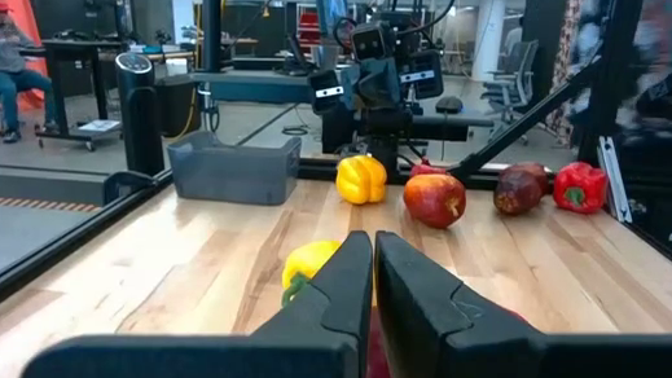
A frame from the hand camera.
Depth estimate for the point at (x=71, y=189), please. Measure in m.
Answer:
about 2.964m
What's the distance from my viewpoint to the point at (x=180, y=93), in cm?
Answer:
about 459.7cm
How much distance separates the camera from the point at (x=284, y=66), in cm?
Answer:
about 115.4cm
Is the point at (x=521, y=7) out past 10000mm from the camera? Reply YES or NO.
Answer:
NO
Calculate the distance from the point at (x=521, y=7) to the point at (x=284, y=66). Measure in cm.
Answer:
about 518.7cm
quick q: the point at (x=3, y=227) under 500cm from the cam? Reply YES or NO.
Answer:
YES
